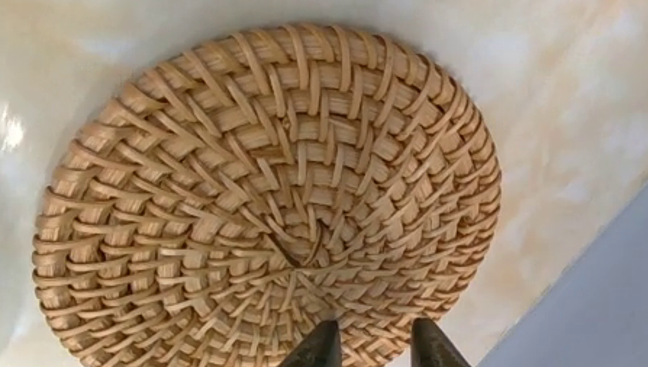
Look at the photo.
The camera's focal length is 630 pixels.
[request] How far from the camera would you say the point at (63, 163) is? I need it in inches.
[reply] 4.3
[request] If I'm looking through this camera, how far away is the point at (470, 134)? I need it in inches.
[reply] 5.2
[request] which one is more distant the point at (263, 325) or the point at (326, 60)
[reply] point at (263, 325)
